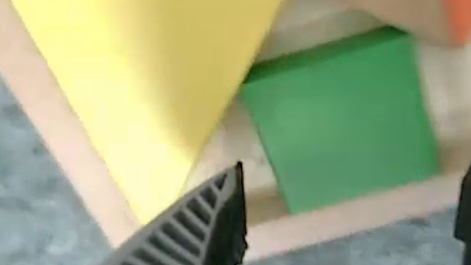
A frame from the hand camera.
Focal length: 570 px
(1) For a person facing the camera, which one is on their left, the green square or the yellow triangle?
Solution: The green square.
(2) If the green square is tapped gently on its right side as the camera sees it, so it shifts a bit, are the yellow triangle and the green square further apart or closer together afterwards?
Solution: Closer together.
